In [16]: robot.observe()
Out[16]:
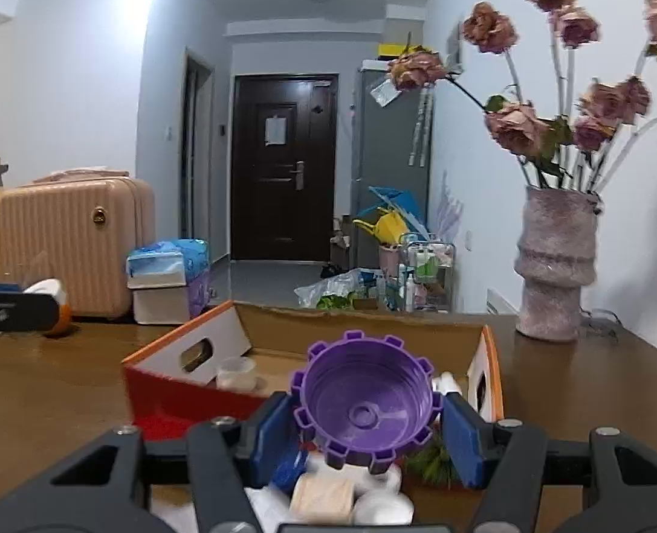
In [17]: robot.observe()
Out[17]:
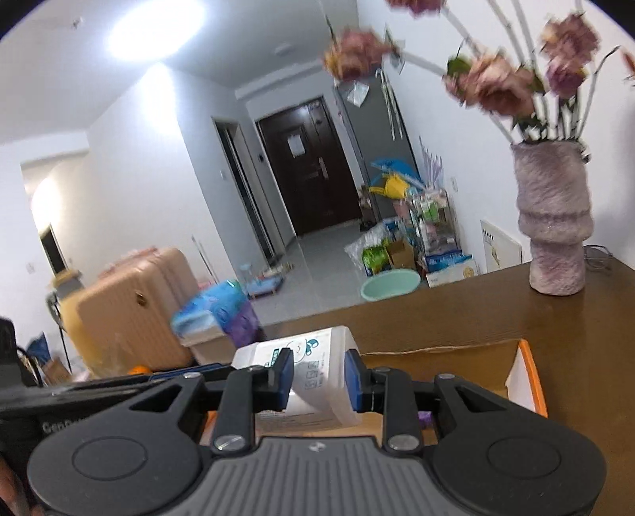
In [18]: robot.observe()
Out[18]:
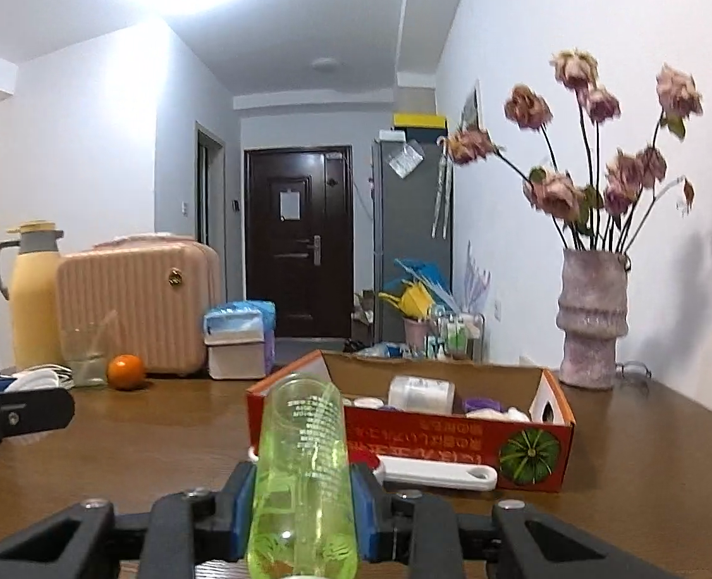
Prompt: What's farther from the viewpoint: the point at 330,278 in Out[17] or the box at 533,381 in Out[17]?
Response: The point at 330,278 in Out[17]

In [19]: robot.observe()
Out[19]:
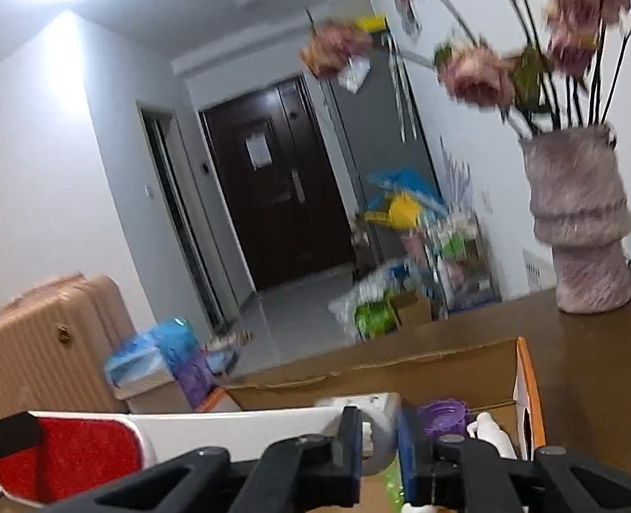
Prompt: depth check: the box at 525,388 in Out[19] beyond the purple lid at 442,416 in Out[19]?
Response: No

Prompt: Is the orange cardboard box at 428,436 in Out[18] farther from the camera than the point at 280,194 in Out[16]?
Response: No

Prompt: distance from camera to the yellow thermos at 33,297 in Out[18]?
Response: Around 2.4 ft

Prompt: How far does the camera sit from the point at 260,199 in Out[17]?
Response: Around 13.0 ft

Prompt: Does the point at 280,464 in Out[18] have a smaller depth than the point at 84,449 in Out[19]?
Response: Yes

